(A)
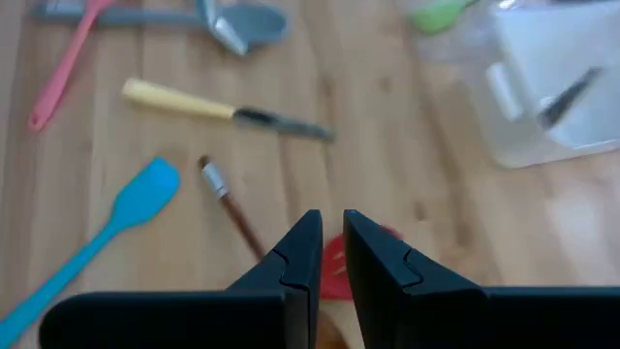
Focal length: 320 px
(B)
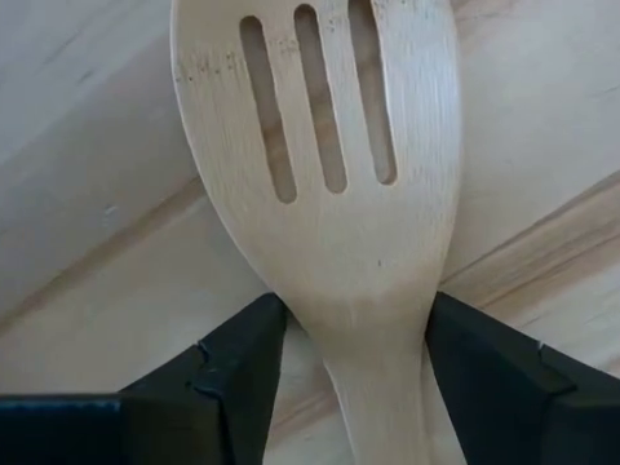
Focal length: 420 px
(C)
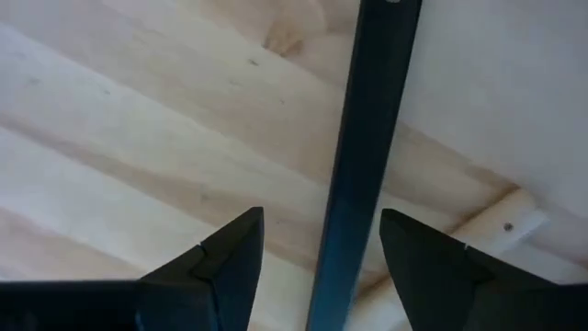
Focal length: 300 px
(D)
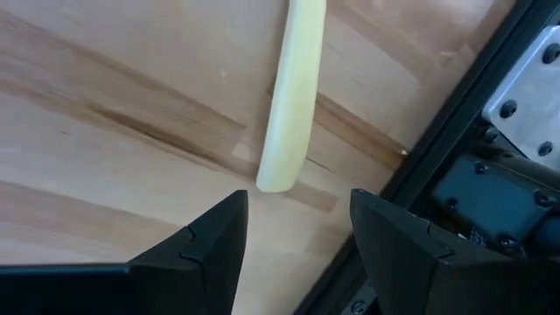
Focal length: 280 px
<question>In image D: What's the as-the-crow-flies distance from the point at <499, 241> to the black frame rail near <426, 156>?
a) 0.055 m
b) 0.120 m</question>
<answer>a)</answer>
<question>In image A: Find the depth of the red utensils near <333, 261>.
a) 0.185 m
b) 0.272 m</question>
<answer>b)</answer>
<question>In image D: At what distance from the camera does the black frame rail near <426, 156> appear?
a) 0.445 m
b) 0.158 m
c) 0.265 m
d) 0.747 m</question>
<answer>b)</answer>
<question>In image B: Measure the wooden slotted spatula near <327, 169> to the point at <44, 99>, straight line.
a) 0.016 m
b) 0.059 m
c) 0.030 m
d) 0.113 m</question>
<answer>b)</answer>
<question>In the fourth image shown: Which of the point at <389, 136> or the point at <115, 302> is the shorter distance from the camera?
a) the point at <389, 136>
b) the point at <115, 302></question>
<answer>b)</answer>
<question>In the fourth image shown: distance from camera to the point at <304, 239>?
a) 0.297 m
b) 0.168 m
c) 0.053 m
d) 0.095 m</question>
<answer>b)</answer>
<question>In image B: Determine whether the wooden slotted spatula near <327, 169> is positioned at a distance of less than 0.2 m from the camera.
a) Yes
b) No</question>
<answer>a)</answer>
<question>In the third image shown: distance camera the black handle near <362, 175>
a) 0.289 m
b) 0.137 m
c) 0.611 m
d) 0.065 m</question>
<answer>b)</answer>
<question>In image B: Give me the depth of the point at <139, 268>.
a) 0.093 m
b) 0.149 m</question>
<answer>a)</answer>
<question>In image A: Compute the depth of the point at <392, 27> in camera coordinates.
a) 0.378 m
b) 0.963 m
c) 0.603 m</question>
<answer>a)</answer>
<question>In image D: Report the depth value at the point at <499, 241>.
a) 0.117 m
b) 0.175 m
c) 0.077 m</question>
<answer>a)</answer>
